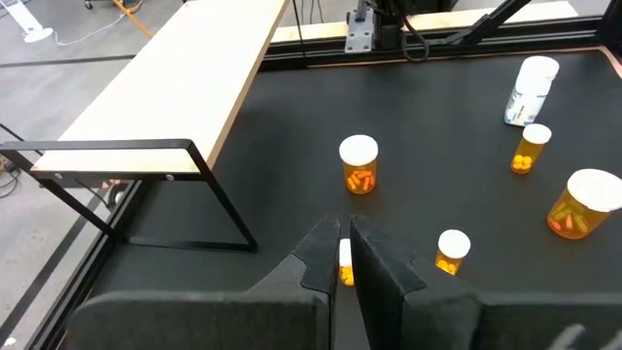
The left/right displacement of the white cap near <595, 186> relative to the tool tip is 25.8 cm right.
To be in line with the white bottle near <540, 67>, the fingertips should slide 27.4 cm right.
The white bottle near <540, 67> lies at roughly 39.1 cm from the camera.
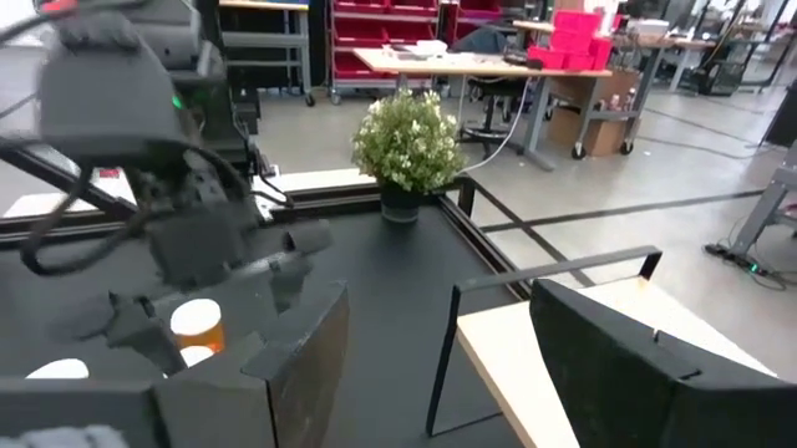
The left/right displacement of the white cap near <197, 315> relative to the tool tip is 21.5 cm left.
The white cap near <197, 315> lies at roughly 40.3 cm from the camera.
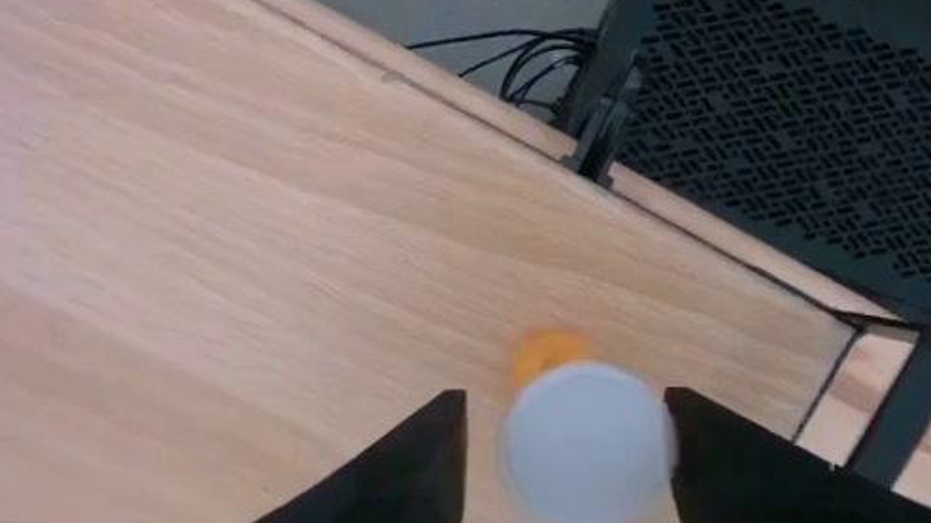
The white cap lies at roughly 8.9 cm from the camera.
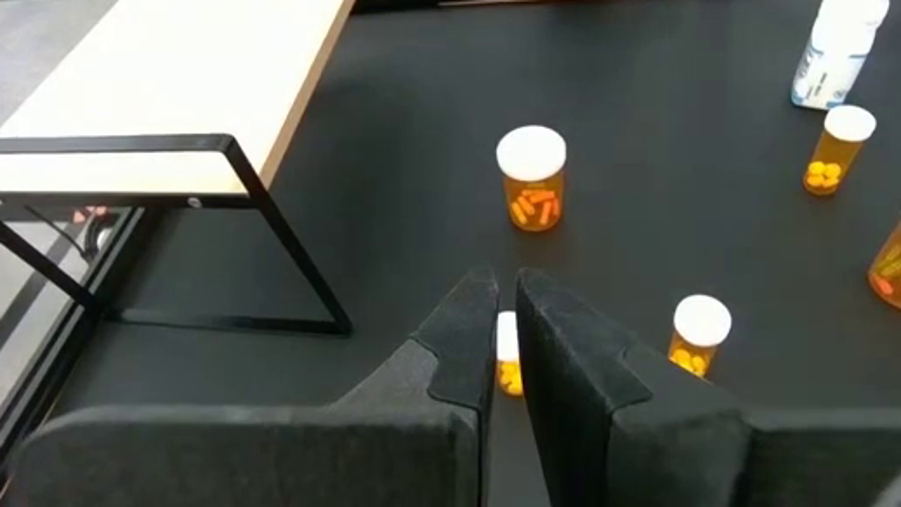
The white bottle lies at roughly 39.1 cm from the camera.
